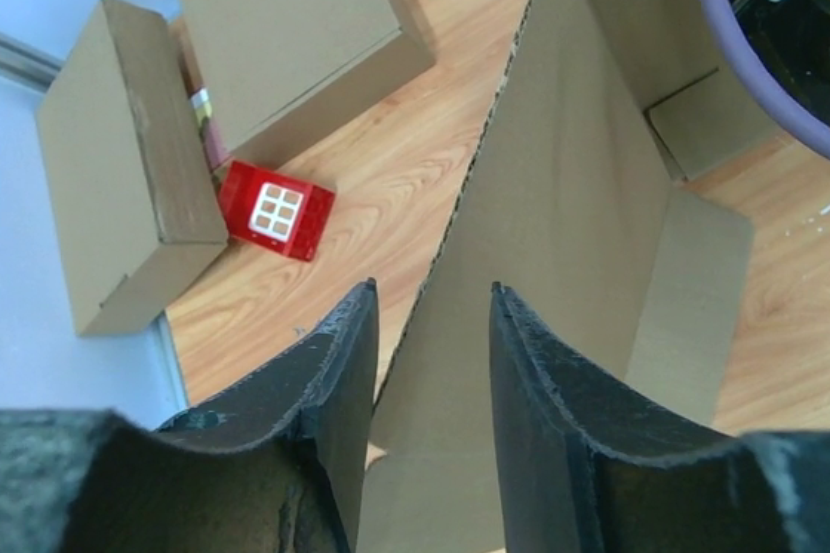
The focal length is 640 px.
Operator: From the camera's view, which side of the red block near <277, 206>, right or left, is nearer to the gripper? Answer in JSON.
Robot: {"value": "right"}
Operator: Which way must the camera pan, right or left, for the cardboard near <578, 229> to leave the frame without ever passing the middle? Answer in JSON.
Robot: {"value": "left"}
